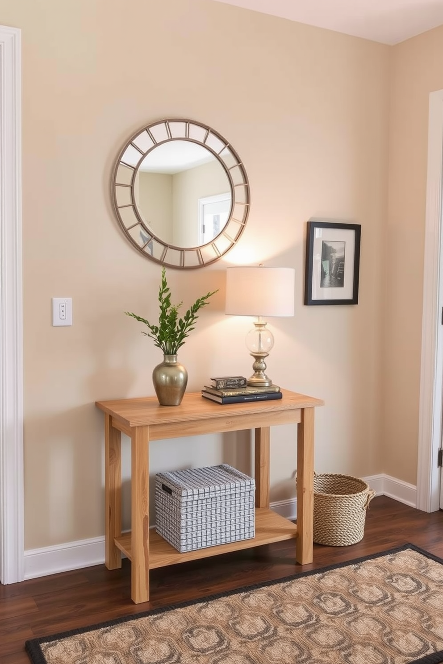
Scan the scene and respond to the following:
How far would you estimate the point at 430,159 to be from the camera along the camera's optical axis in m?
3.31

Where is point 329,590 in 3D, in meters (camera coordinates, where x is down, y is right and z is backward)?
(1.04, 0.43, -2.50)

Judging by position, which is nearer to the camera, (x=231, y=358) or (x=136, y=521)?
(x=136, y=521)

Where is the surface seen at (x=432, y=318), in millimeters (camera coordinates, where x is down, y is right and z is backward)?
(-70, 1129, -3330)

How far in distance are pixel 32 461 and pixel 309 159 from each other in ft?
6.64

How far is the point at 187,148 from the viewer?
2.88 meters

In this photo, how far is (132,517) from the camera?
7.89ft

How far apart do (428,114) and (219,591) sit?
260 centimetres

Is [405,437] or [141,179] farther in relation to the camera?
[405,437]

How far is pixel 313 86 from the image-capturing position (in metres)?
3.24

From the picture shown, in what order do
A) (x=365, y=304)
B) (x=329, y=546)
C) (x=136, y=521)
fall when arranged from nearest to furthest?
(x=136, y=521) → (x=329, y=546) → (x=365, y=304)

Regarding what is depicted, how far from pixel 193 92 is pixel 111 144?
1.61 feet

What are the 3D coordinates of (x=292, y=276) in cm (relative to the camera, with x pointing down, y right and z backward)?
(-26, 33, -286)

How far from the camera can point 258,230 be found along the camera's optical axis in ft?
10.3

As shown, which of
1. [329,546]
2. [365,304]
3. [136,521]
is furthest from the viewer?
[365,304]

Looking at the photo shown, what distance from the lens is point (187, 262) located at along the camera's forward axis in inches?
115

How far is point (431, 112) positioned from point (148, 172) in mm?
1584

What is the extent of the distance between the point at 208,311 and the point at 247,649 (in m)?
1.49

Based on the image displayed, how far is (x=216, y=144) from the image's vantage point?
2.95 m

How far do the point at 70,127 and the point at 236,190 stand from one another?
839 mm

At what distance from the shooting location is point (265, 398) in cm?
276

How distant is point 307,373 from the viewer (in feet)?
11.0
